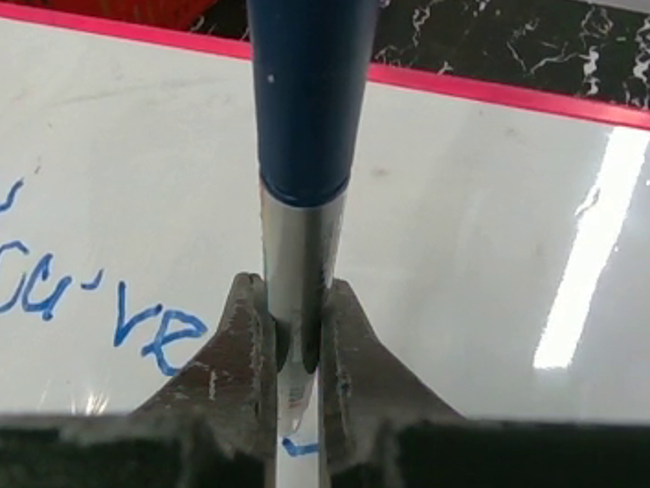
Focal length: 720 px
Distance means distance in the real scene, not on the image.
Point (364, 331) and point (507, 354) are 89 millimeters apart.
The camera's distance to point (364, 331) comes out to 115 millimeters.
Point (507, 354) sits 192 millimeters from the camera.
Relative to the camera, point (24, 358) sits at a depth of 236 millimeters.
The straight-line distance between point (302, 65) and point (24, 358) is 205 millimeters.
Point (388, 230) has a depth from the camera of 209 millimeters.
